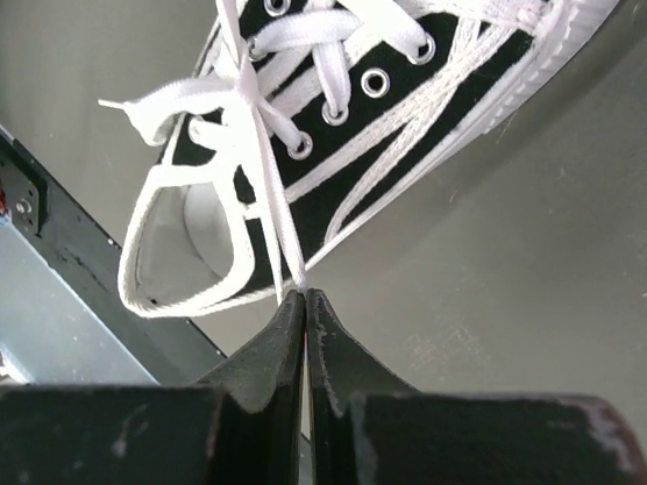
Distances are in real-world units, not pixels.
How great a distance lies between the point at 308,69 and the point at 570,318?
144 millimetres

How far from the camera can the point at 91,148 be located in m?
0.32

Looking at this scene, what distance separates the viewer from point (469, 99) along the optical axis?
0.13m

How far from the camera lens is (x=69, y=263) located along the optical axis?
1.400 feet

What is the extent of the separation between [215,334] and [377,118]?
0.26m

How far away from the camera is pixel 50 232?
420 mm

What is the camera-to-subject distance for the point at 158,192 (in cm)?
16.9

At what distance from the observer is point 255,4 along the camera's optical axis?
0.13 meters

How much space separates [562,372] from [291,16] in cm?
18.1

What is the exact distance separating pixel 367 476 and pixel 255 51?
12.5 cm

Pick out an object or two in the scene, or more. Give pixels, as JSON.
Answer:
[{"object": "taut lace", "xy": [260, 152]}]

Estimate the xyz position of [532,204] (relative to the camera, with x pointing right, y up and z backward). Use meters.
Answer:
(0.079, 0.015, -0.174)

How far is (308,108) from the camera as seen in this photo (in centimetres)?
13.7

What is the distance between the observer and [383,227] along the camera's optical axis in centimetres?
21.6

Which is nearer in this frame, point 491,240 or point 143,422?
point 143,422

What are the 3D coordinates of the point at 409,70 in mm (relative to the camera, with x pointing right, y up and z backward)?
(24, 49, -129)

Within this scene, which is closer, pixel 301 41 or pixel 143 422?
pixel 143 422

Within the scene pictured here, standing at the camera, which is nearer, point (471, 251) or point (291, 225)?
point (291, 225)
